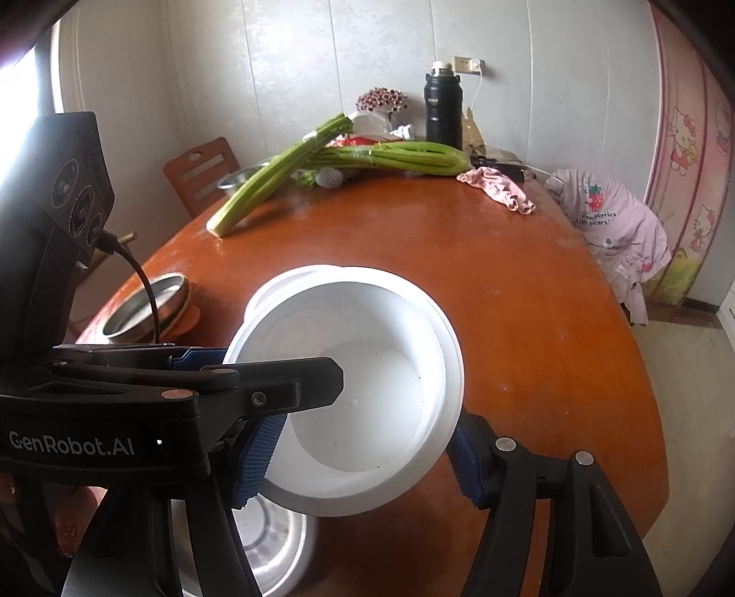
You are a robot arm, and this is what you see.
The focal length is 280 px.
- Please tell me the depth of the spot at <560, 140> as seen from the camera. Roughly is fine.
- 32 inches
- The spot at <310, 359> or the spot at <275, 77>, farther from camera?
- the spot at <275, 77>
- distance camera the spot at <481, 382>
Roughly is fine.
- 9 inches
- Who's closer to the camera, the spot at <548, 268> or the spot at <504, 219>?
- the spot at <548, 268>
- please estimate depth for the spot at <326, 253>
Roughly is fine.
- 15 inches
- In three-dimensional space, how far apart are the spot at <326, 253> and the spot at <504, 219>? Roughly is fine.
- 12 inches
